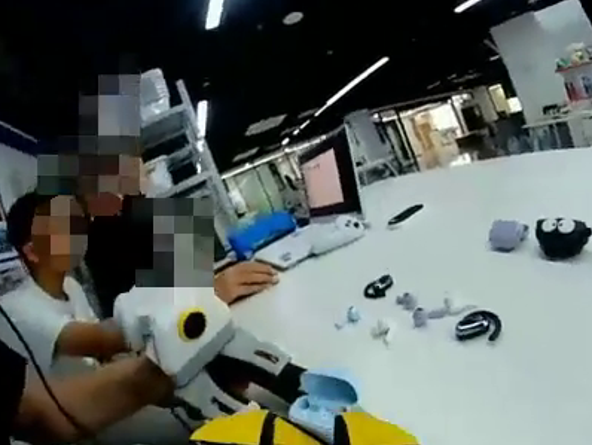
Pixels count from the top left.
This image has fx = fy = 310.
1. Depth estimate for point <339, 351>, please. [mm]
299 millimeters
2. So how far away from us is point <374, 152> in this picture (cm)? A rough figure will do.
589 centimeters
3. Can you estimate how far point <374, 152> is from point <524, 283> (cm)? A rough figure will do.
595 centimeters
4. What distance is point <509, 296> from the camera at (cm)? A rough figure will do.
25 centimeters
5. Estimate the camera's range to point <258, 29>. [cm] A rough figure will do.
293 centimeters
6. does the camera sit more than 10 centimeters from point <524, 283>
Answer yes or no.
yes
